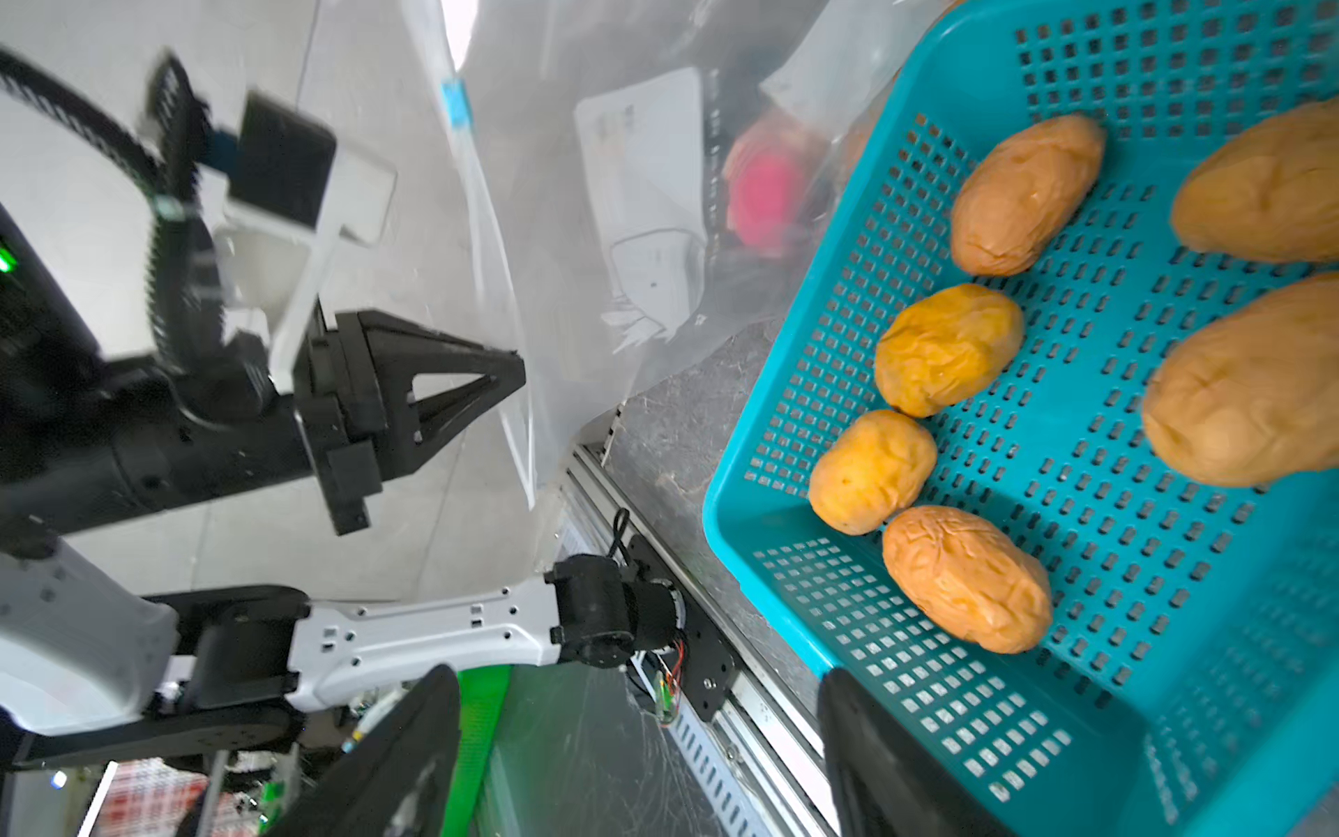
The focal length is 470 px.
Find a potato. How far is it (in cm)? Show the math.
Pixel: (973, 582)
Edge pixels: (934, 621), (1003, 533)
Apparent span = √((1003 - 934)² + (621 - 533)²) = 112 px
True span ≈ 6.0 cm
Depth = focal length × true span / apparent span = 470 × 6.0 / 112 = 25.2 cm
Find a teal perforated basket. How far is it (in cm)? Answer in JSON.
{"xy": [1160, 725], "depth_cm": 21.9}
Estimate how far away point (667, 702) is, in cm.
47.8
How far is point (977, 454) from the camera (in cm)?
30.7
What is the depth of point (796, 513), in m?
0.370
